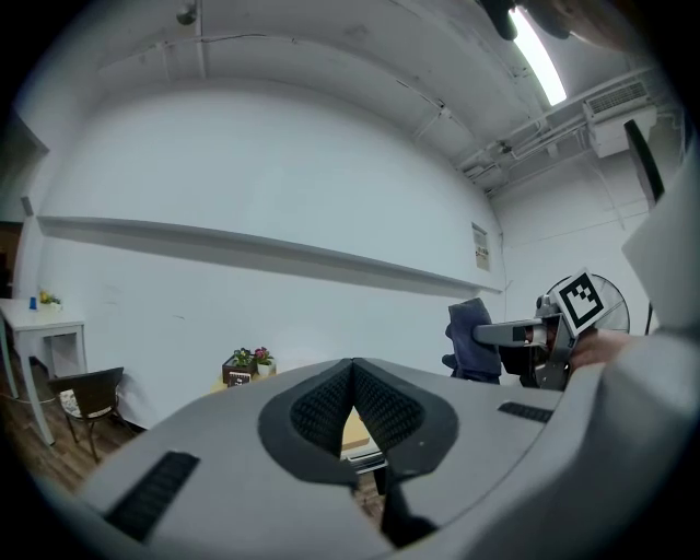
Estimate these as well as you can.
Comparing the surface at <287, 358> with the surface at <410, 398>, the object at greater depth is the surface at <287, 358>.
The surface at <447, 259> is at a depth of 131.6 centimeters.
The photo places the surface at <403, 265> at a depth of 110.2 centimeters.
